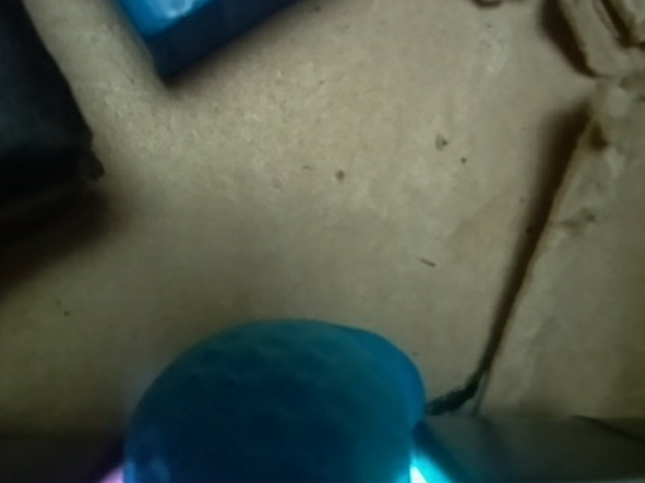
1. Depth reading at point x=256, y=90?
7.1 cm, roughly.
2. What's the distance to point x=186, y=160 from the camera position?
About 6.9 cm from the camera.
3. From the camera, how far is point x=102, y=103?
Depth: 6.6 cm.
4. From the camera, how far is point x=292, y=290?
Looks like 7.4 cm.
